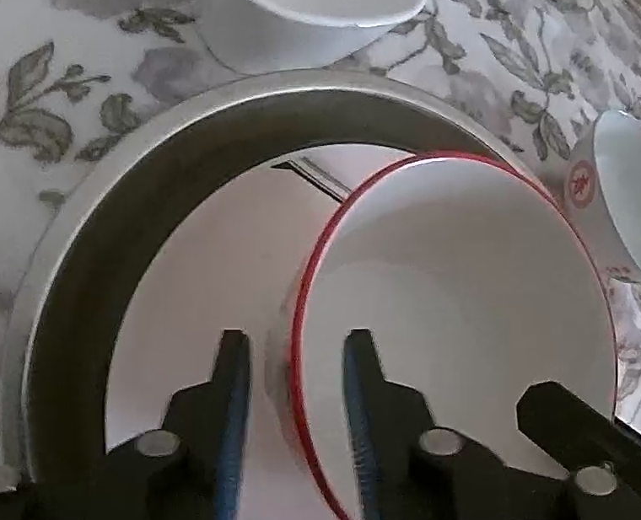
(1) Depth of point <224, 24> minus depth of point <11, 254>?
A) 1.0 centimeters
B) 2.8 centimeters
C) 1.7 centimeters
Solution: B
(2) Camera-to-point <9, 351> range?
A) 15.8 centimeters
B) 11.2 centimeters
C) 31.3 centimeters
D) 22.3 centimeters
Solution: B
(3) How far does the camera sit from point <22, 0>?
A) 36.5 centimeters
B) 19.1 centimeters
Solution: B
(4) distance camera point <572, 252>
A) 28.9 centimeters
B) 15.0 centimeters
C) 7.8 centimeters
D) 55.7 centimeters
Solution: B
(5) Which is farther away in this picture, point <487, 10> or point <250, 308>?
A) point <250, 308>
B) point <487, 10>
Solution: B
